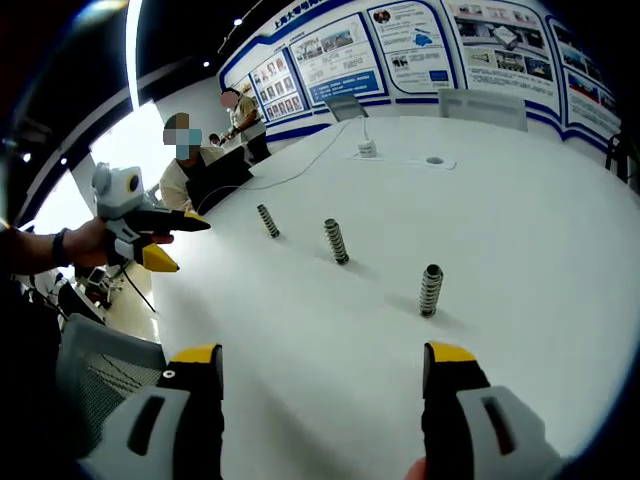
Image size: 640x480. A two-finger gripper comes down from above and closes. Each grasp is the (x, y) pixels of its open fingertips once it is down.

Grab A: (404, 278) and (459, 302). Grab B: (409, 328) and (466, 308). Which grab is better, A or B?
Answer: A

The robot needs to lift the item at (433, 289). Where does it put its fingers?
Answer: [[408, 290], [450, 296]]

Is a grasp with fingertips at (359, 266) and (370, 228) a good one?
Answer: No

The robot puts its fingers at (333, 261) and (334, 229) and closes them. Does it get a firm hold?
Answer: Yes

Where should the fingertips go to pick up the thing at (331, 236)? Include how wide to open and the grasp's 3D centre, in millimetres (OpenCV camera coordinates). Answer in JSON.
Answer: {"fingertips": [[328, 263], [344, 227]], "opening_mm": 59, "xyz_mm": [15, -4, 236]}

